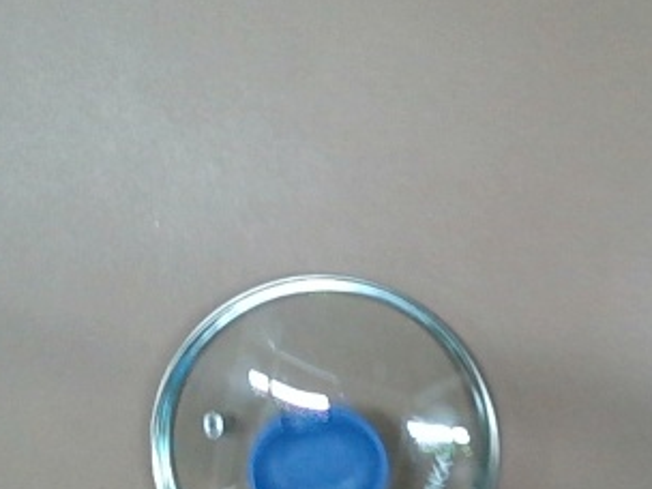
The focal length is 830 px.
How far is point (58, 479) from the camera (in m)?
0.416
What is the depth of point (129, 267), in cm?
40.9
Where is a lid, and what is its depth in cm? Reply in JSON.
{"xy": [324, 436], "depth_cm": 37.0}
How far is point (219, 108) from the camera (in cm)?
40.5
